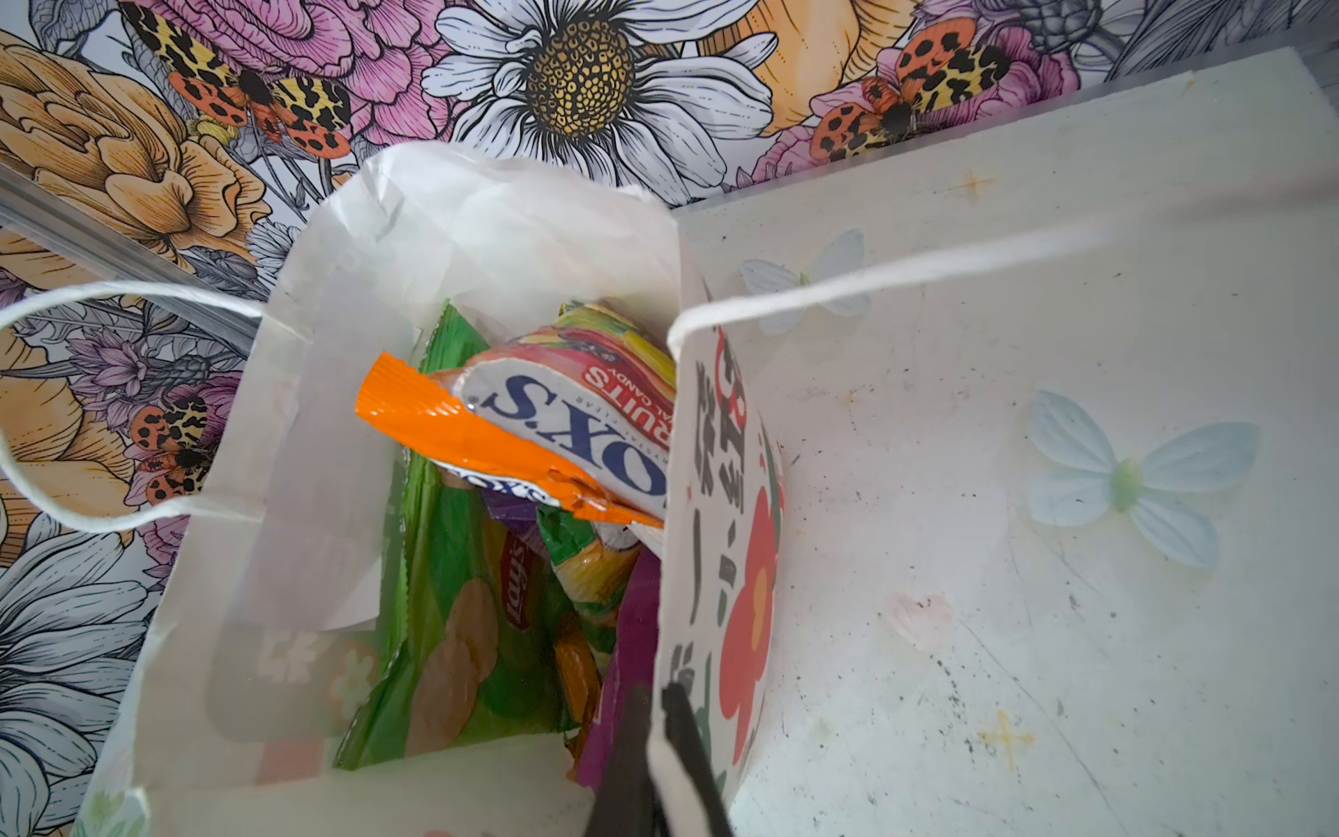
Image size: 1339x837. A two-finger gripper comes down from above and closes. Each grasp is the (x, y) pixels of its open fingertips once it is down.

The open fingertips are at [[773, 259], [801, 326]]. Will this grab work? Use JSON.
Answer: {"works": false, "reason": "off_balance"}

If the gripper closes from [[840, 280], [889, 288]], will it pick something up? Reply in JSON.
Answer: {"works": false, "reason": "too_narrow"}

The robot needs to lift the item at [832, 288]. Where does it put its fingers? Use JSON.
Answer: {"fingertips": [[833, 269], [854, 312]]}

